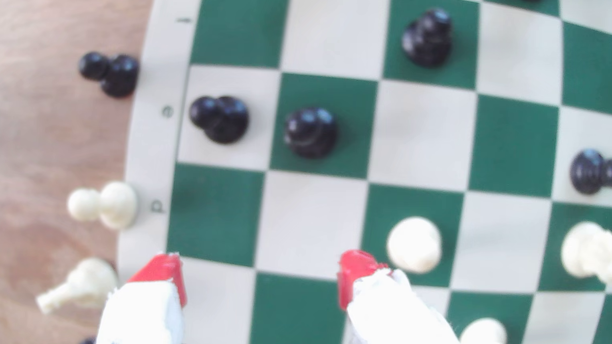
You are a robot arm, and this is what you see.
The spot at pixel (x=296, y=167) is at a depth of 18 cm.
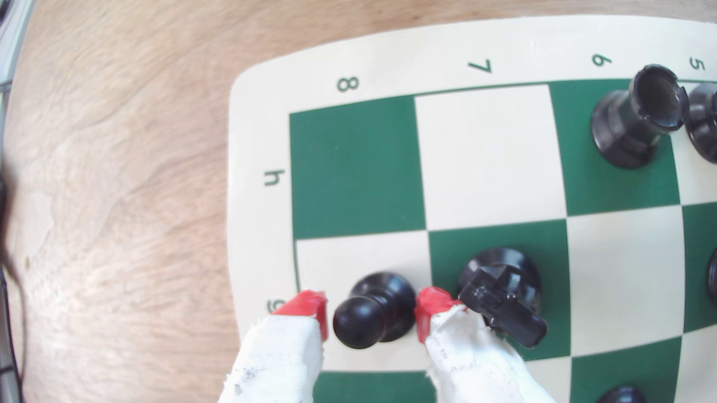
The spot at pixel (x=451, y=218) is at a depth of 12 cm.
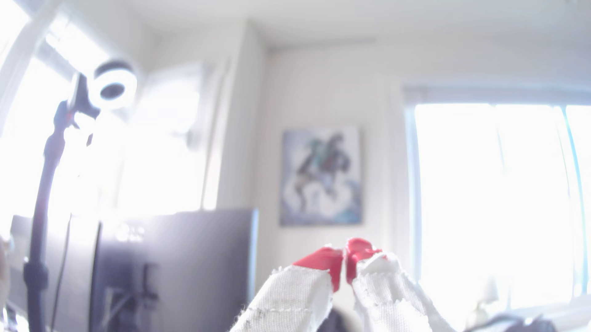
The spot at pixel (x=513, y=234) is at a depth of 194 cm.
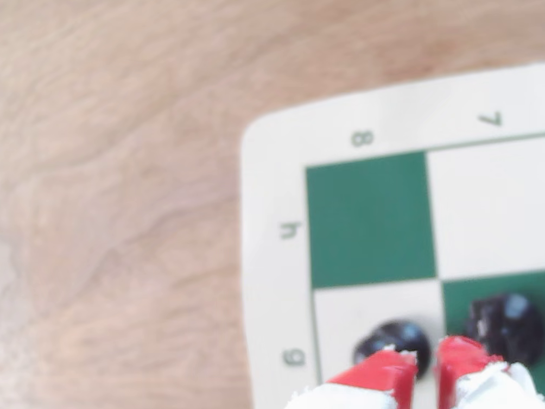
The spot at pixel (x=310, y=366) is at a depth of 19 cm.
